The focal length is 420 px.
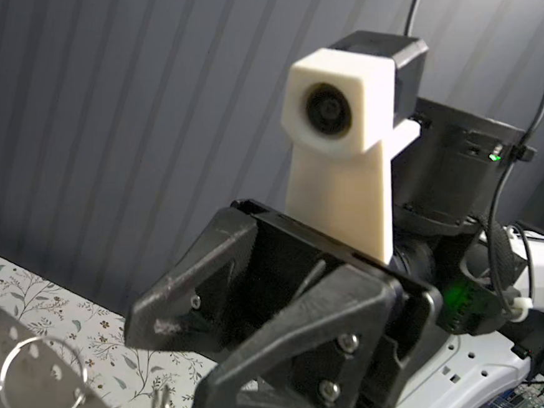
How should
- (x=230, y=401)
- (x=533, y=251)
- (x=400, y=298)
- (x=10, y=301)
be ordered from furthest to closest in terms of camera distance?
(x=10, y=301), (x=533, y=251), (x=400, y=298), (x=230, y=401)

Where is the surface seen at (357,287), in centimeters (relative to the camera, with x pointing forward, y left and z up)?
(17.5, -3.0, -3.0)

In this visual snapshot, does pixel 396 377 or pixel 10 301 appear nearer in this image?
pixel 396 377

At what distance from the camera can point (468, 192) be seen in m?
0.255

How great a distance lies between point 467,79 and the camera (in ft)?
2.255

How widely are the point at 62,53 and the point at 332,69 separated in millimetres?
624

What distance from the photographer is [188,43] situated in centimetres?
64.6

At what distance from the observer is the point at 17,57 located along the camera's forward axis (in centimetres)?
63.2

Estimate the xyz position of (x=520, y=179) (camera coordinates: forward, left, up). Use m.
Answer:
(0.733, -0.342, 0.033)

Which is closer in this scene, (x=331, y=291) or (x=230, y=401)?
(x=230, y=401)

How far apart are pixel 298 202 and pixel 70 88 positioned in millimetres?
583

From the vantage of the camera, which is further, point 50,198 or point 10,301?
point 50,198

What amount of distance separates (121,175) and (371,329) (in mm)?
604

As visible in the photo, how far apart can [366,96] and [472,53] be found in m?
0.589

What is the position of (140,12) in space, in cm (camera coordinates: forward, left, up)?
(62.8, 20.5, 28.1)

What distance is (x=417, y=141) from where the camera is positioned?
250 mm

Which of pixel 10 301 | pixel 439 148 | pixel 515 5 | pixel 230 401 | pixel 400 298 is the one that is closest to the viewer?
pixel 230 401

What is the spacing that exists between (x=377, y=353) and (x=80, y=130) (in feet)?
2.065

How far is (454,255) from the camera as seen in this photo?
28.8cm

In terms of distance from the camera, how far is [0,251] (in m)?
0.724

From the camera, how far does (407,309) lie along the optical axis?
0.193 metres

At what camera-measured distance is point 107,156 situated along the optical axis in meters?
0.685

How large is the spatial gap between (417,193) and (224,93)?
47.0cm
